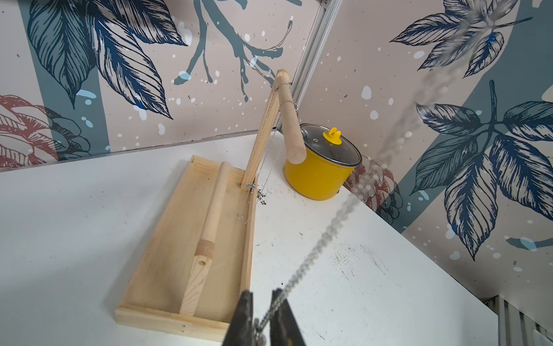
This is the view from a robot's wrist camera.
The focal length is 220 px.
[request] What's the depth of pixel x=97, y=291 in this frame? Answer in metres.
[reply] 0.264
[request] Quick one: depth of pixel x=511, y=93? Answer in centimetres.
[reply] 45.4
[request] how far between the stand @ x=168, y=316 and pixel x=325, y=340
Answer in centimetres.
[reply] 22.5
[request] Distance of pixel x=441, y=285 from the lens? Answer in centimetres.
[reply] 50.9
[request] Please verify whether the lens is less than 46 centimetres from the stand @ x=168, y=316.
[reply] yes
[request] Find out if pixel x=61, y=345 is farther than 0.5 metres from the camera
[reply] no
